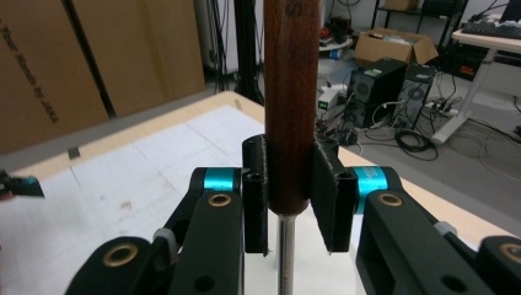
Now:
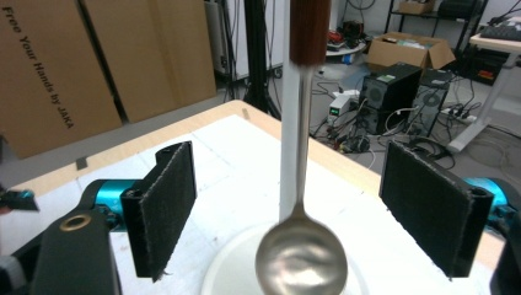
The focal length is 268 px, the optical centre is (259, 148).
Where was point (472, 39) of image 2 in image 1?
[455, 35]
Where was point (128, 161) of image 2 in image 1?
[122, 150]
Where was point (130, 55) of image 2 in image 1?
[117, 49]
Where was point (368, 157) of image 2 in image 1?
[355, 150]
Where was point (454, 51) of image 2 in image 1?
[437, 47]
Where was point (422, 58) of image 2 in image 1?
[407, 53]
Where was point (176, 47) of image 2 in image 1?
[164, 40]
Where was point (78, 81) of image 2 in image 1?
[62, 75]
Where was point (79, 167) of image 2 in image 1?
[71, 157]
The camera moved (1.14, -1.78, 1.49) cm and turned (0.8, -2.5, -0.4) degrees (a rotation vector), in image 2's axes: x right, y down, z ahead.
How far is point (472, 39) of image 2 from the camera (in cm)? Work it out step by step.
Same point in image 1: (455, 35)
Lens distortion: small
With the camera's turn undone = (455, 35) rotated by (-0.8, 2.5, 0.4) degrees = (473, 37)
Shift in y = 37 − 39 = -2 px, too small to triangulate
Estimated depth ≈ 115.4 cm
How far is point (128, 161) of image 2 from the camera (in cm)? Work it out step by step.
Same point in image 1: (122, 150)
Lens distortion: small
With the camera's turn undone = (122, 150) rotated by (-0.8, 2.5, 0.4) degrees = (136, 153)
Shift in x = 136 − 128 = 8 px, too small to triangulate
Estimated depth ≈ 57.6 cm
